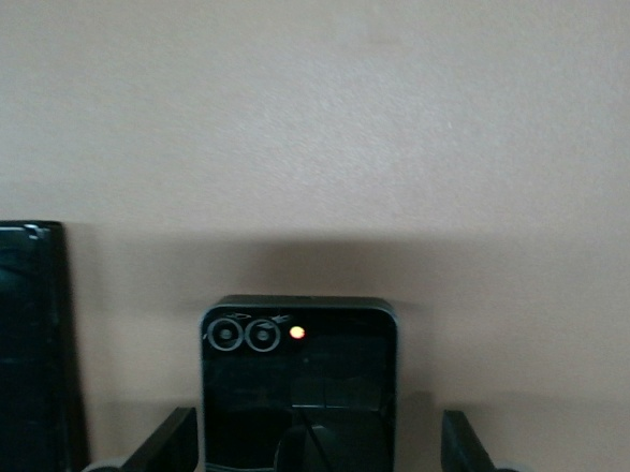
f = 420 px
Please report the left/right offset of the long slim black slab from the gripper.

left by 0.103m

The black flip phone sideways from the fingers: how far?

left by 0.007m

